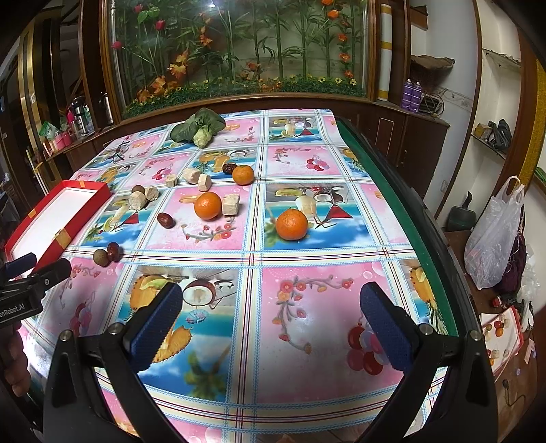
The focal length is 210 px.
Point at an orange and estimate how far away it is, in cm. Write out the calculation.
Pixel: (290, 225)
Edges: (275, 224), (307, 224)
Apparent size = 307 − 275 = 32 px
Physical size ≈ 3.2 cm
Depth = focal length × physical size ÷ apparent size = 210 × 3.2 ÷ 32 = 21.0 cm
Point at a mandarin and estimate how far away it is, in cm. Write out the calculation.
Pixel: (243, 174)
Edges: (232, 175), (254, 175)
Apparent size = 254 − 232 = 22 px
Physical size ≈ 3.2 cm
Depth = focal length × physical size ÷ apparent size = 210 × 3.2 ÷ 22 = 30.5 cm
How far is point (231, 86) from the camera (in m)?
1.078
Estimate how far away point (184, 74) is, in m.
0.982
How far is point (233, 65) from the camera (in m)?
0.996
